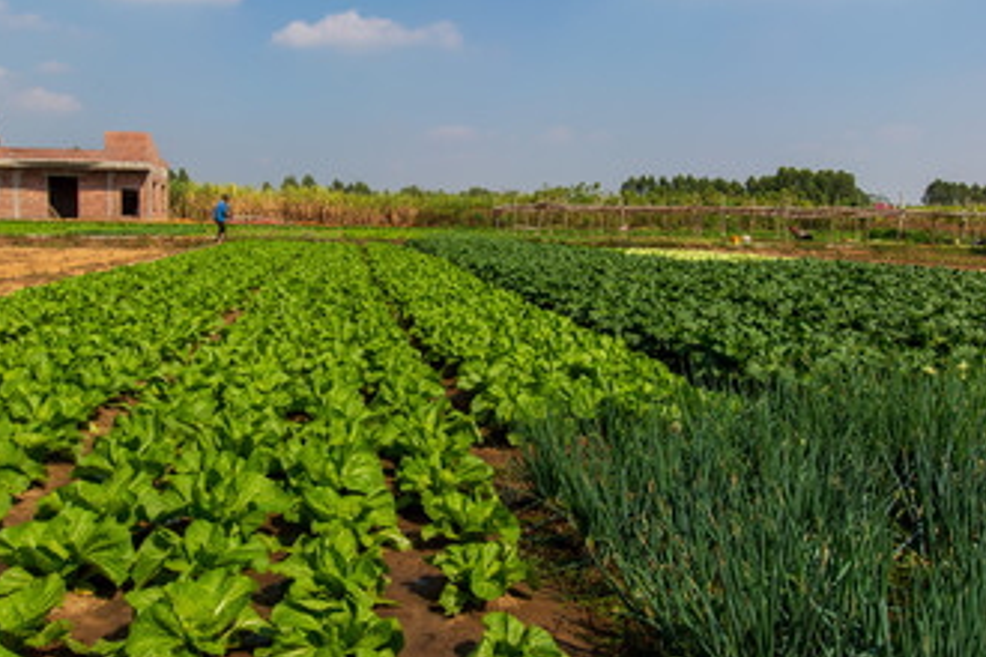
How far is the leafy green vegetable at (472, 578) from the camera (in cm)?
282.4
